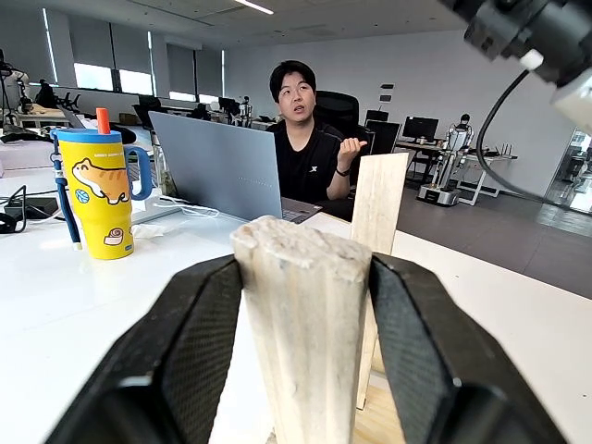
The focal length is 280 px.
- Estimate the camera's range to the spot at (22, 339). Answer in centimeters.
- approx. 31.4 cm
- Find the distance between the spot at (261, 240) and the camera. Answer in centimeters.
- approx. 9.2 cm
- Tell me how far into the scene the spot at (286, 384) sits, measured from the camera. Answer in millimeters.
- approx. 110 mm
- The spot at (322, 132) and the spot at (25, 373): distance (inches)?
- approx. 45.9 in
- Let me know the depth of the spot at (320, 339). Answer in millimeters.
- approx. 94 mm
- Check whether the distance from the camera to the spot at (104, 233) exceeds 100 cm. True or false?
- false
